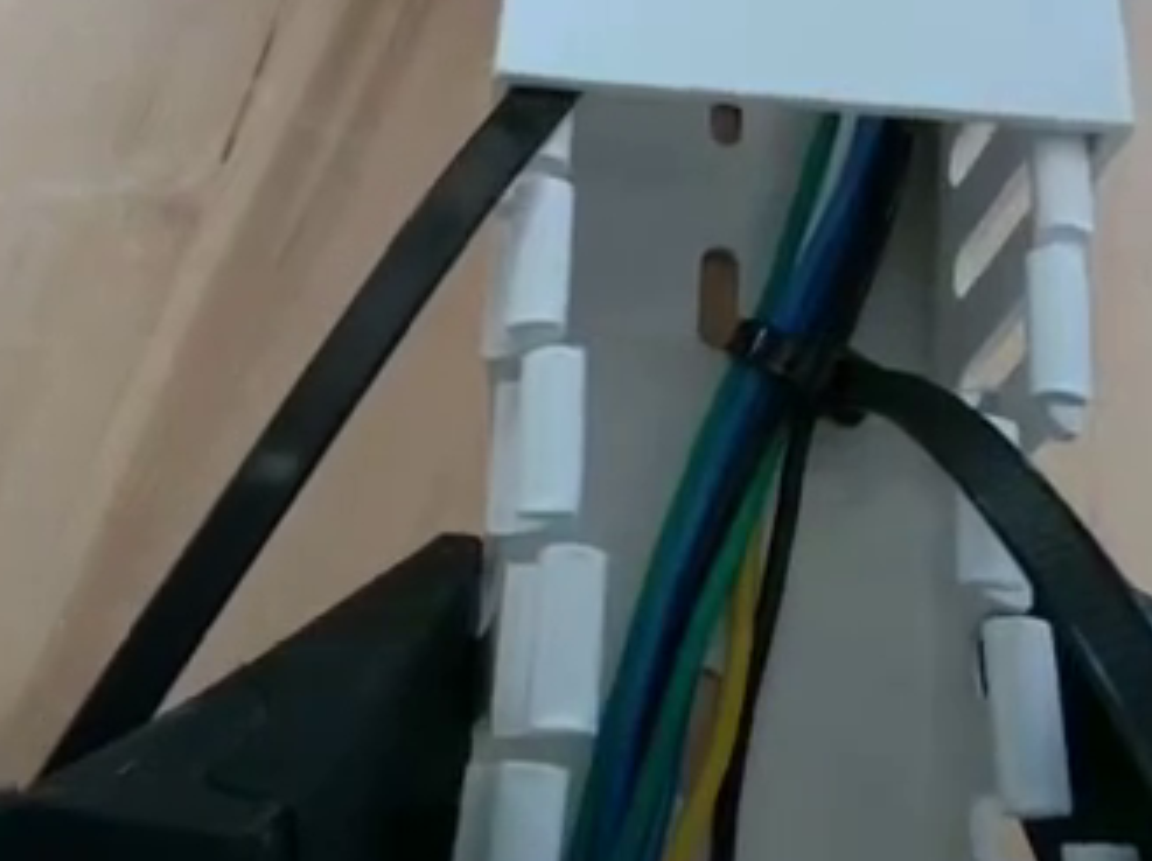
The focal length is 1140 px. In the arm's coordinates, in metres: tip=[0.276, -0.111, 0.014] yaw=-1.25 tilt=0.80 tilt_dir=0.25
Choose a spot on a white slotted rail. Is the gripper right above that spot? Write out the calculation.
White slotted rail: pixel (537, 411)
Spot straight below the gripper: (677, 609)
Gap right in the image ≈ -0.016 m
Gap up in the image ≈ 0.006 m
Image right, in the arm's axes = (cos(yaw), sin(yaw)) = (cos(-1.25), sin(-1.25)) = (0.315, -0.949)
Image up, in the arm's axes = (-sin(yaw), cos(yaw)) = (0.949, 0.315)
Move = gap right × image right + gap up × image up = -0.016 × (0.315, -0.949) + 0.006 × (0.949, 0.315) = (0.001, 0.017) m
New position = tip + move = (0.276, -0.111) + (0.001, 0.017) = (0.277, -0.094) m
Distance to move = √(0.001² + 0.017²) = 0.017 m
Lined up (within 0.02 m)? 0.017 < 0.02, so yes
